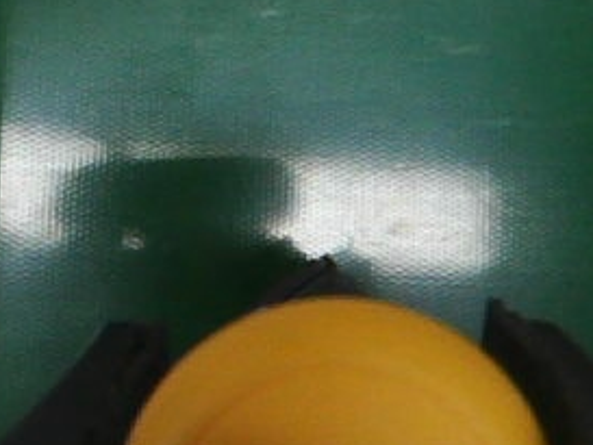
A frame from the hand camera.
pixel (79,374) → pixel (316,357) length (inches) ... 1
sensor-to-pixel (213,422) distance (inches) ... 4
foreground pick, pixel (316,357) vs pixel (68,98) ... pixel (316,357)
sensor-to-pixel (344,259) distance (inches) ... 7
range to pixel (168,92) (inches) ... 7
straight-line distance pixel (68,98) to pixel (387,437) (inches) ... 4
